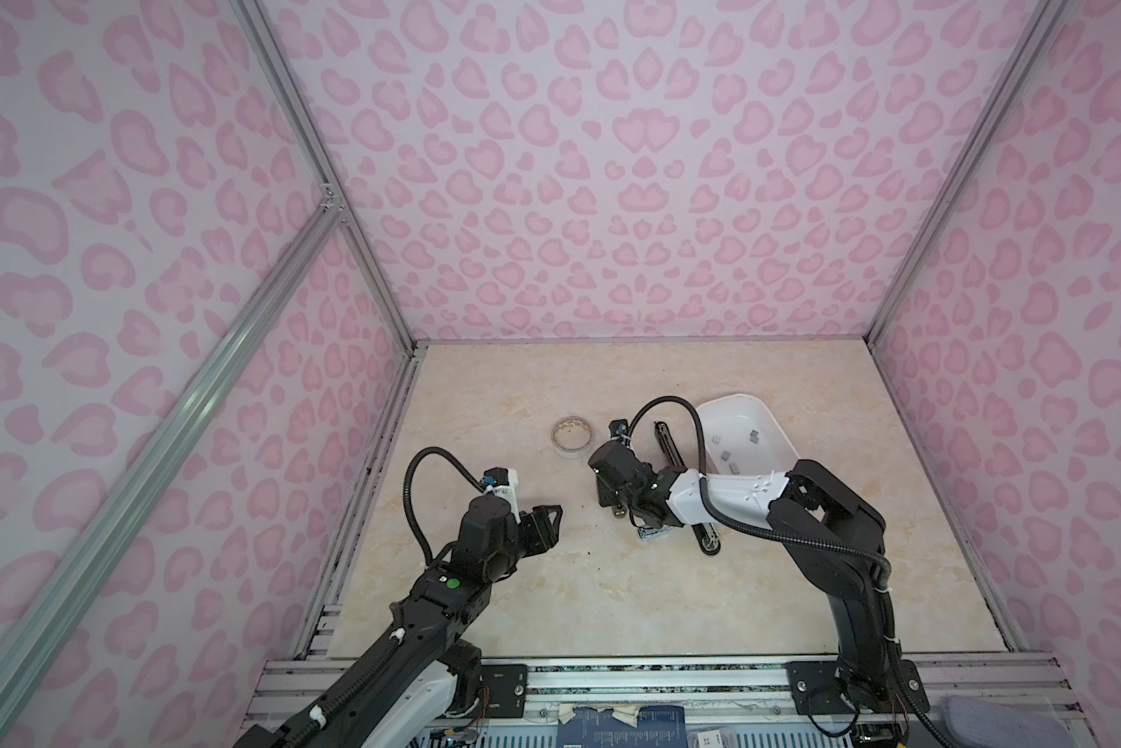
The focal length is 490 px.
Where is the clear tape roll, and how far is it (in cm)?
(571, 433), 105.6 cm
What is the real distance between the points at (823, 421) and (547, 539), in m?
0.67
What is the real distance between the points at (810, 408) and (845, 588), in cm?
64.2
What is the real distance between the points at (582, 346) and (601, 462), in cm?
54.3
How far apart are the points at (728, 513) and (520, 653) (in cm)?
43.6
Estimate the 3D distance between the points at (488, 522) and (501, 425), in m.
0.47
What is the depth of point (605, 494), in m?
0.85
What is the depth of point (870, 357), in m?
1.21
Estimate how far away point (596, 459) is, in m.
0.75
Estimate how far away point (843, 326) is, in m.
1.25
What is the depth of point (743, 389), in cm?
113.8
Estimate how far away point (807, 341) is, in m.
1.24
